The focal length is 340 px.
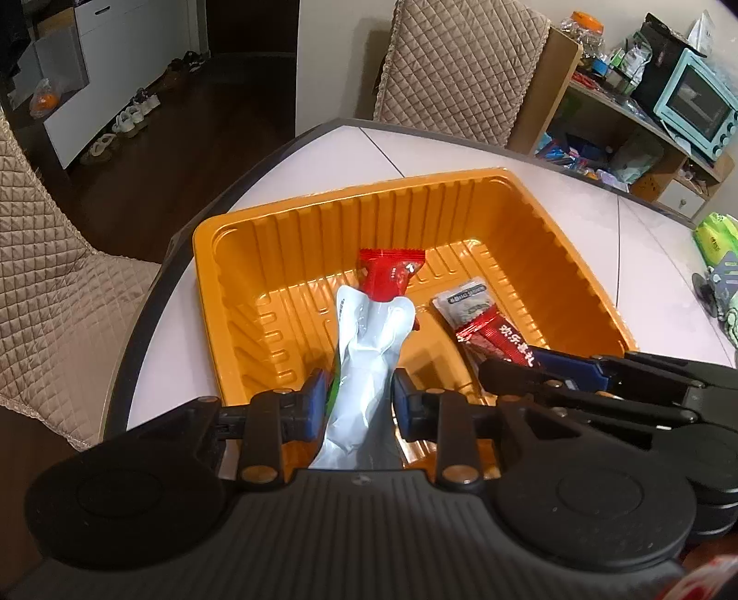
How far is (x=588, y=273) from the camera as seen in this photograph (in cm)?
23.2

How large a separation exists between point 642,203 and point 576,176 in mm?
175

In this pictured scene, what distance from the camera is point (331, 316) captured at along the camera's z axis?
10.19 inches

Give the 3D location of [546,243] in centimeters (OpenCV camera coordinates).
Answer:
(15.6, -4.1, 25.9)

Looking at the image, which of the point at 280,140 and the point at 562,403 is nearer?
the point at 562,403

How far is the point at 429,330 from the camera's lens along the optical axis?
0.856 ft

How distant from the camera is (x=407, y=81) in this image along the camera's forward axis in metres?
0.853

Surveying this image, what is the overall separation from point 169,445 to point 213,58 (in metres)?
3.113

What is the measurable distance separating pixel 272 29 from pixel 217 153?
4.706ft

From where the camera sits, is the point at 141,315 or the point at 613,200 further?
the point at 613,200

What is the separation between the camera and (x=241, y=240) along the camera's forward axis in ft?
0.731

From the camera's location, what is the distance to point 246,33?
204.3 centimetres

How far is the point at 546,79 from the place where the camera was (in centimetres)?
70.9

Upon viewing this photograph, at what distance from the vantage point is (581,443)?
61 mm

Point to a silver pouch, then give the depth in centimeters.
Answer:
[369, 351], 15.4 centimeters

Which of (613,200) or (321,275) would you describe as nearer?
(321,275)

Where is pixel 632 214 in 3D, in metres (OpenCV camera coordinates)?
(0.443, -0.126, 0.422)

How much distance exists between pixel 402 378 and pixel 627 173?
135.4 cm
